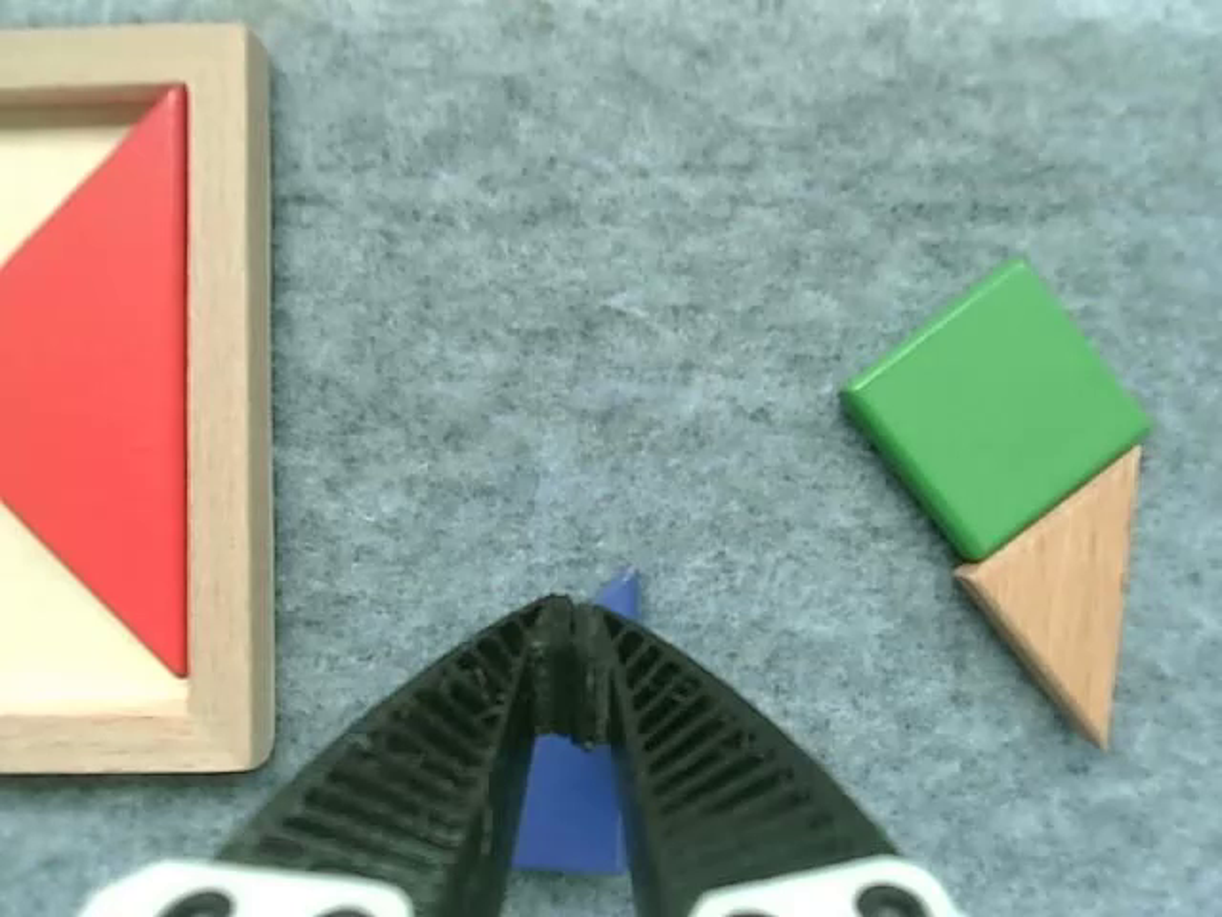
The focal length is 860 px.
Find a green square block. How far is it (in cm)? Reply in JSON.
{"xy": [995, 409], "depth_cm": 13.5}
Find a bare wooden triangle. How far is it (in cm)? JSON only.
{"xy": [1051, 591], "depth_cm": 13.4}
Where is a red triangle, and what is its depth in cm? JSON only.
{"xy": [96, 285], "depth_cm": 13.7}
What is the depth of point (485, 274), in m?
0.146
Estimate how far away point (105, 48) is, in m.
0.138
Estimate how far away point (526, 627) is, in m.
0.117
